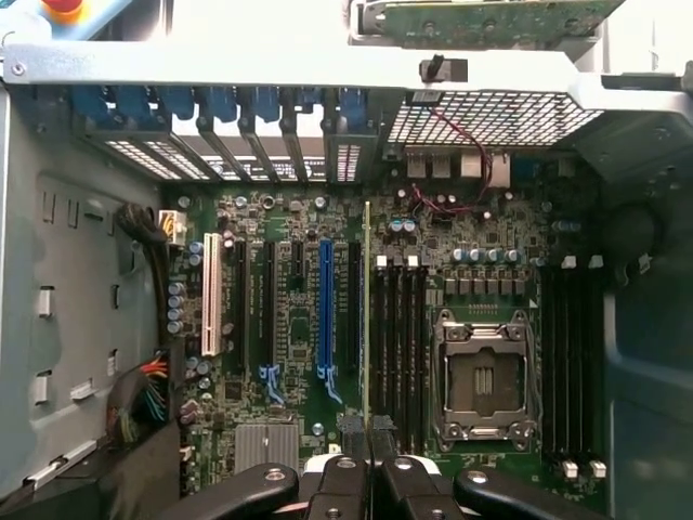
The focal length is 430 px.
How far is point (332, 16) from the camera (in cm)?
34.0
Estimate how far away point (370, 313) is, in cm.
31.2
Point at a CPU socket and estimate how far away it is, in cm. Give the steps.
Position in the image: (482, 371)
Opposite edges: (484, 324), (484, 439)
Size in the image = 439 − 324 = 115 px
Real size ≈ 8.3 cm
Distance = focal length × real size / size in the image = 430 × 8.3 / 115 = 31.0 cm
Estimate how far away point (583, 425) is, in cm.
31.1
